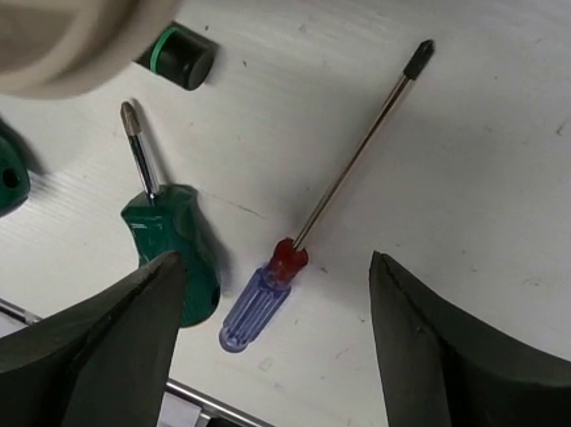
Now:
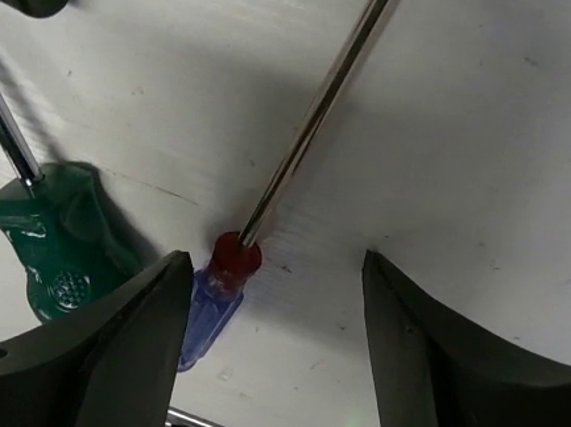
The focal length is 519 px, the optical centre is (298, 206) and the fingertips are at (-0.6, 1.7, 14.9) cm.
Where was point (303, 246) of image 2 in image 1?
[339, 252]
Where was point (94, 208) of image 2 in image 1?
[192, 217]
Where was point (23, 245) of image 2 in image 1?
[143, 240]
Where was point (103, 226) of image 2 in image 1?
[196, 230]
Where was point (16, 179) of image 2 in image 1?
[143, 193]
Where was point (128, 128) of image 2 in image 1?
[224, 163]
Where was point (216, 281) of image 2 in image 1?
[274, 274]
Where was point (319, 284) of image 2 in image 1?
[348, 282]
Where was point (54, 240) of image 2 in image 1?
[167, 237]
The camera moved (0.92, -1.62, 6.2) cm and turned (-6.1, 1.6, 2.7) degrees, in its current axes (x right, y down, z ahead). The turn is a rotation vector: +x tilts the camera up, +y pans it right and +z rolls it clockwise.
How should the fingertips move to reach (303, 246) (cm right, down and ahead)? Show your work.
Match in image 1: (339, 252)
Lens distortion: small
Corrected for the turn = (339, 252) rotated by (6.1, -1.6, -2.7) degrees = (325, 195)
Disparity in y = 195 - 246 = -51 px
Pixels from centre = 195 - 206 = -11 px
Depth = (focal length * move down - pixels from centre * move ahead) / disparity = (519 * (-1.62) - (-11) * 6.2) / (-51) = (-840.78 - (-68.2)) / (-51) = -772.58 / (-51) = 15.1 cm
Right of the camera = (x - centre x) * depth / focal length = (303 - 298) * 15.1 / 519 = 0.1 cm
Down from the camera = (y - centre y) * depth / focal length = (246 - 206) * 15.1 / 519 = 1.2 cm
Offset = (right, down, depth) - fingertips = (0.1, 1.2, 15.1) - (-0.6, 1.7, 14.9) = (0.7, -0.5, 0.2) cm
Is that point where the fingertips would close? maybe
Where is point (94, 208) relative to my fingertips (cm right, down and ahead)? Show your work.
Match in image 1: (192, 217)
Lens distortion: small
Corrected for the turn = (192, 217) rotated by (6.1, -1.6, -2.7) degrees = (176, 167)
Disparity in x = 176 - 94 = 82 px
Pixels from centre = 176 - 298 = -122 px
Depth = (focal length * move right - pixels from centre * move ahead) / disparity = (519 * 0.92 - (-122) * 6.2) / 82 = (477.48 - (-756.4)) / 82 = 1233.88 / 82 = 15.0 cm
Right of the camera = (x - centre x) * depth / focal length = (94 - 298) * 15.0 / 519 = -5.9 cm
Down from the camera = (y - centre y) * depth / focal length = (208 - 206) * 15.0 / 519 = 0.1 cm
Offset = (right, down, depth) - fingertips = (-5.9, 0.1, 15.0) - (-0.6, 1.7, 14.9) = (-5.3, -1.6, 0.1) cm
Is that point where the fingertips would close? no
